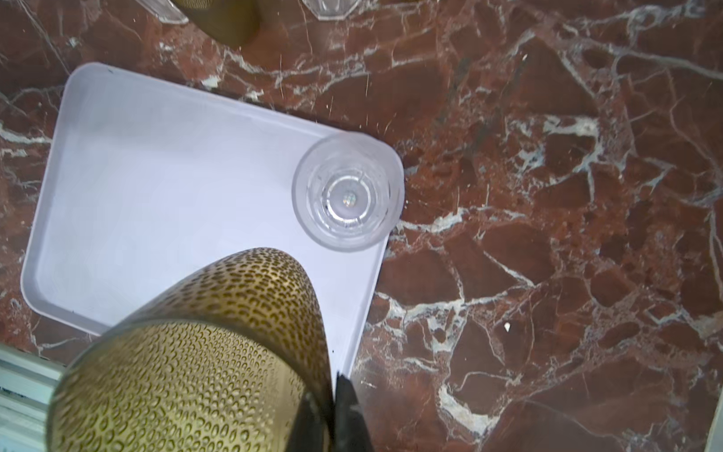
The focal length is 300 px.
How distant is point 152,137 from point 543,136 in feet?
1.35

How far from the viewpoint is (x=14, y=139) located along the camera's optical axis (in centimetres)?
30.4

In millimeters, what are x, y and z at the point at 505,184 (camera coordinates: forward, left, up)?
(322, -141, 39)

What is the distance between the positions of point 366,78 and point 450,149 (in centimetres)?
11.1

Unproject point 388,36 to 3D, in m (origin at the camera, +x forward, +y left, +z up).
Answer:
(0.315, -0.026, 0.185)

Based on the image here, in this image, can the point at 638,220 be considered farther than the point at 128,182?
Yes

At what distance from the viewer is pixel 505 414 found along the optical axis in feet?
1.07

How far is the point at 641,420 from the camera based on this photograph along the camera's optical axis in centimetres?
33.1

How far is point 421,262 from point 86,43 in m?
0.44

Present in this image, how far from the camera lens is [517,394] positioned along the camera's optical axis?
327mm

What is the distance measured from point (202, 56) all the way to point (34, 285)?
1.029ft

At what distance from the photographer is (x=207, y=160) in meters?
0.31

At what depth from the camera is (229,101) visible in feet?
0.98

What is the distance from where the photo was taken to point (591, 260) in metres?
0.33

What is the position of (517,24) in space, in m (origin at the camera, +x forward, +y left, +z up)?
(0.318, -0.152, 0.189)

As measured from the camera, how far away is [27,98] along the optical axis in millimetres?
303

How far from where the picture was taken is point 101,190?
305 millimetres

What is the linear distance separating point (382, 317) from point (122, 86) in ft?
1.22

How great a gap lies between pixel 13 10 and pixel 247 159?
1.098 ft
